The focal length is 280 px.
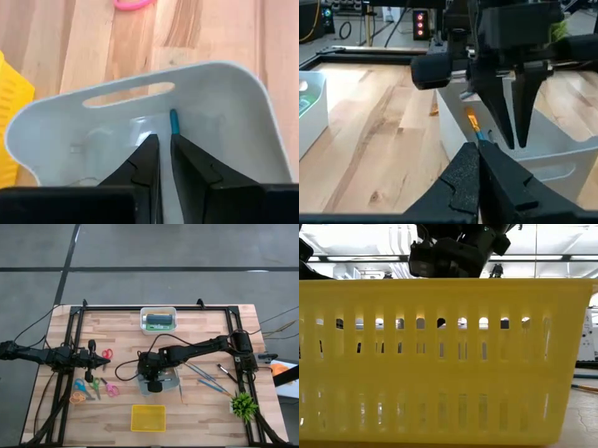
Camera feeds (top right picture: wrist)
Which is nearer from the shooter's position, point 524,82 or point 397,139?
point 524,82

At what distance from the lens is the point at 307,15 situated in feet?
10.854

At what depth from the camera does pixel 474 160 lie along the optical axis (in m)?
0.086

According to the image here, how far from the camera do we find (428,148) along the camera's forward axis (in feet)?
1.334

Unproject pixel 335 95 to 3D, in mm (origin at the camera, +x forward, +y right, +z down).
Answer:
(556, -222, -33)

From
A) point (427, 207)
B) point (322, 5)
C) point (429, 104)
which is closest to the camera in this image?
point (427, 207)

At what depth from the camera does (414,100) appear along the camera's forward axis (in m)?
0.546

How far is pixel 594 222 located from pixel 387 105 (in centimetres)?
50.3

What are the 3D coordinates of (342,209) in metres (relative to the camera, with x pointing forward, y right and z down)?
(0.304, -0.114, 0.104)

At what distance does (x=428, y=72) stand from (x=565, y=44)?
0.139 m

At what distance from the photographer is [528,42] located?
0.759 feet

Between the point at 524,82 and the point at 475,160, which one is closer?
the point at 475,160

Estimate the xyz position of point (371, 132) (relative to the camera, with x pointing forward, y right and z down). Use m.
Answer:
(0.440, -0.119, 0.032)

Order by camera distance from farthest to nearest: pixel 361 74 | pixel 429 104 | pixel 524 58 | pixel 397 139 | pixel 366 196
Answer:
1. pixel 361 74
2. pixel 429 104
3. pixel 397 139
4. pixel 366 196
5. pixel 524 58

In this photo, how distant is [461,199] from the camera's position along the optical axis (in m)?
0.064

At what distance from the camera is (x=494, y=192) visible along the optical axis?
0.076 m

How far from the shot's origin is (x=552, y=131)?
353 mm

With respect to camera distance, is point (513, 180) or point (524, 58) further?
point (524, 58)

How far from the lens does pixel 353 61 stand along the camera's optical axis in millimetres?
730

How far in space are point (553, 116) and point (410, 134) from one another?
0.829 feet

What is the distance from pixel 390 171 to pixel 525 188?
31.3 cm

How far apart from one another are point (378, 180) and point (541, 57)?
0.767 ft

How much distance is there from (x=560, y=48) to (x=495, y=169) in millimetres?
241
